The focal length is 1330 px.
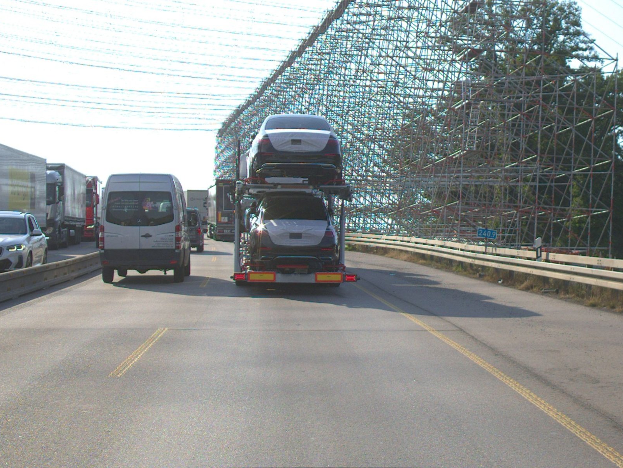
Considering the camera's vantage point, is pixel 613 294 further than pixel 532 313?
Yes

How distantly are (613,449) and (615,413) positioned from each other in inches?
66.6

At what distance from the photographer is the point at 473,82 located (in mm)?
54806

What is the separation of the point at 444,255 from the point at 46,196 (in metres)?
16.1

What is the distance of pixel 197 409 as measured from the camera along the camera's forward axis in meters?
10.6

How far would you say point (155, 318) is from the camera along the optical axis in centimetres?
2027

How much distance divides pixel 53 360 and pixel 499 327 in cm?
748

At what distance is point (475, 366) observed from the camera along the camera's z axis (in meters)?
14.0

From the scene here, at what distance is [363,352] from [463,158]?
40.0 meters

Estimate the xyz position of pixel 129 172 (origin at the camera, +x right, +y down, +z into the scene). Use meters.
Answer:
(-4.22, -1.41, 30.99)

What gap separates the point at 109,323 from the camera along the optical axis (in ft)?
63.3

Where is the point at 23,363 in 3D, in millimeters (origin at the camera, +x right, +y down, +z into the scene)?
(-2992, 1335, 13904)

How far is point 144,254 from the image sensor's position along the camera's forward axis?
30549mm

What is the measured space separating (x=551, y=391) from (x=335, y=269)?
19.1m

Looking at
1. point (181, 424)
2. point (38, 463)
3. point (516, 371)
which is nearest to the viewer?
point (38, 463)

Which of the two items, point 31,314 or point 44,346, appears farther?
point 31,314

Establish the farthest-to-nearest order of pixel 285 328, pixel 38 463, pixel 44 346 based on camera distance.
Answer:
pixel 285 328
pixel 44 346
pixel 38 463

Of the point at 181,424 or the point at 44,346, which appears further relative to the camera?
the point at 44,346

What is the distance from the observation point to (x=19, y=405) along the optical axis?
35.7 feet

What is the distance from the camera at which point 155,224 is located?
101ft

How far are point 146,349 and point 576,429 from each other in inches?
275

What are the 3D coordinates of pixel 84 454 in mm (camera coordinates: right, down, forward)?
(-1478, 1424, 8693)

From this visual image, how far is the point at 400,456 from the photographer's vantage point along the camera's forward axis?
8616 millimetres
